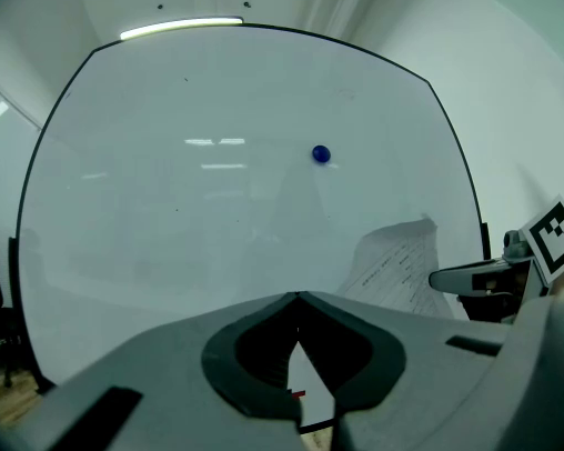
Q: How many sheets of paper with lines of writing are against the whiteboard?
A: Just one
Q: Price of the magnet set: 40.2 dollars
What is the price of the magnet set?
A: 40.2 dollars
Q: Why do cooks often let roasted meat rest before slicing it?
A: Resting helps the meat keep more of its juices when it is cut.
Q: The blue magnet at (321, 153) to the spot at (338, 278), how far?
A: They're about 7.1 in apart.
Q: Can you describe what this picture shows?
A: A wide-angle view from a gripper shows a shiny whiteboard with a round blue magnet on it, and another gripper at the right beside a sheet of paper with writing on it.
Q: Depth of the blue magnet at (321, 153) from the viewer?
A: The blue magnet at (321, 153) sits about 9.2 in away.
